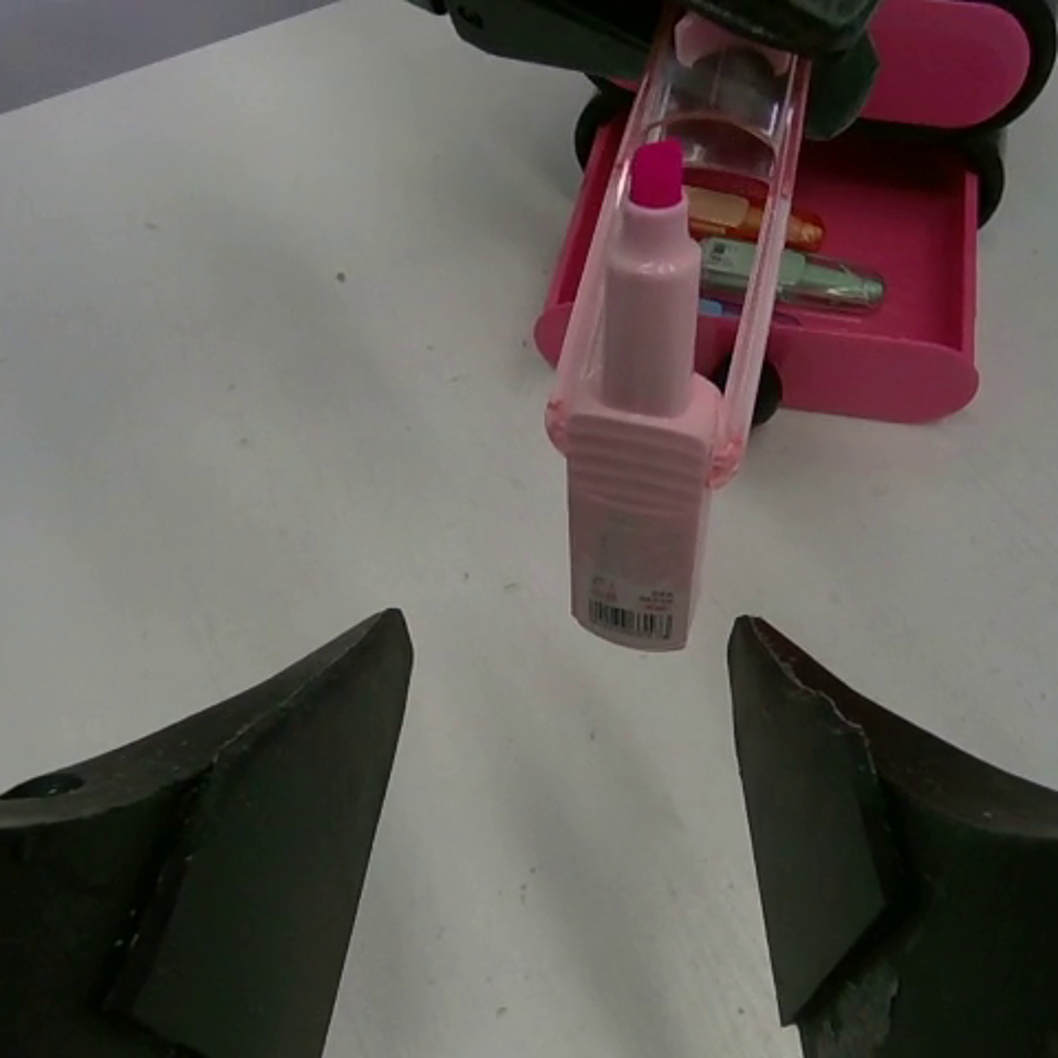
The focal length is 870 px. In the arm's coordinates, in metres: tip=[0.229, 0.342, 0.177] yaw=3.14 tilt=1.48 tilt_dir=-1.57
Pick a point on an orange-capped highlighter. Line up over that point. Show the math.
Orange-capped highlighter: pixel (721, 214)
Spot straight below the gripper: (565, 637)
Offset right in the image ≈ 0.056 m
Offset up in the image ≈ 0.279 m
Image right, in the arm's axes = (cos(yaw), sin(yaw)) = (cos(3.14), sin(3.14)) = (-1.000, 0.002)
Image up, in the arm's axes = (-sin(yaw), cos(yaw)) = (-0.002, -1.000)
Move = offset right × image right + offset up × image up = 0.056 × (-1.000, 0.002) + 0.279 × (-0.002, -1.000) = (-0.057, -0.279) m
Goal = tip + move = (0.229, 0.342) + (-0.057, -0.279) = (0.172, 0.063) m
Length of the move = √((-0.057)² + (-0.279)²) = 0.285 m
Lined up to begin with (within 0.02 m)? 0.285 ≥ 0.02, so no
